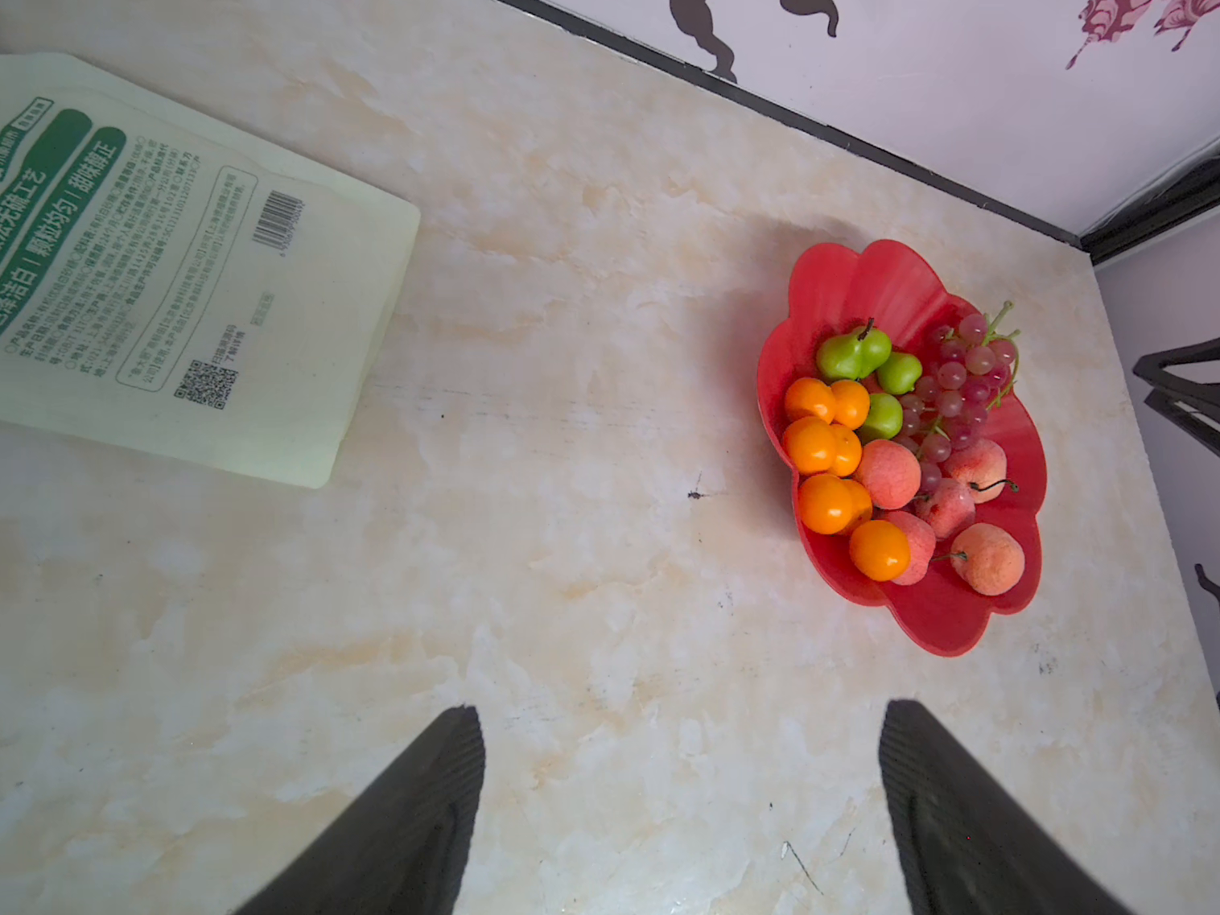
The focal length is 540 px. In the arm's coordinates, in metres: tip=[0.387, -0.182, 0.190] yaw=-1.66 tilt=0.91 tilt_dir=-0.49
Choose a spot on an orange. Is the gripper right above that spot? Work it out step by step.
Orange: at (881, 548)
Spot straight below the gripper: (494, 682)
Offset right in the image ≈ 0.198 m
Offset up in the image ≈ 0.061 m
Image right, in the arm's axes = (cos(yaw), sin(yaw)) = (cos(-1.66), sin(-1.66)) = (-0.089, -0.996)
Image up, in the arm's axes = (-sin(yaw), cos(yaw)) = (0.996, -0.089)
Move = offset right * image right + offset up * image up = 0.198 * (-0.089, -0.996) + 0.061 * (0.996, -0.089) = (0.043, -0.203) m
Target = tip + move = (0.387, -0.182) + (0.043, -0.203) = (0.430, -0.385) m
Length of the move = sqrt(0.043^2 + (-0.203)^2) = 0.208 m
Lined up (within 0.02 m)? 0.208 >= 0.02, so no
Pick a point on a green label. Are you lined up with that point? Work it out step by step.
Green label: at (50, 229)
Spot straight below the gripper: (494, 682)
Offset right in the image ≈ -0.178 m
Offset up in the image ≈ 0.151 m
Image right, in the arm's axes = (cos(yaw), sin(yaw)) = (cos(-1.66), sin(-1.66)) = (-0.089, -0.996)
Image up, in the arm's axes = (-sin(yaw), cos(yaw)) = (0.996, -0.089)
Move = offset right * image right + offset up * image up = -0.178 * (-0.089, -0.996) + 0.151 * (0.996, -0.089) = (0.166, 0.164) m
Target = tip + move = (0.387, -0.182) + (0.166, 0.164) = (0.553, -0.018) m
Length of the move = sqrt(0.166^2 + 0.164^2) = 0.233 m
Lined up (within 0.02 m)? 0.233 >= 0.02, so no
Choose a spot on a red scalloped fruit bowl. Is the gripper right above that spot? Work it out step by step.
Red scalloped fruit bowl: at (843, 286)
Spot straight below the gripper: (494, 682)
Offset right in the image ≈ 0.204 m
Offset up in the image ≈ 0.232 m
Image right, in the arm's axes = (cos(yaw), sin(yaw)) = (cos(-1.66), sin(-1.66)) = (-0.089, -0.996)
Image up, in the arm's axes = (-sin(yaw), cos(yaw)) = (0.996, -0.089)
Move = offset right * image right + offset up * image up = 0.204 * (-0.089, -0.996) + 0.232 * (0.996, -0.089) = (0.213, -0.224) m
Target = tip + move = (0.387, -0.182) + (0.213, -0.224) = (0.600, -0.406) m
Length of the move = sqrt(0.213^2 + (-0.224)^2) = 0.309 m
Lined up (within 0.02 m)? 0.309 >= 0.02, so no
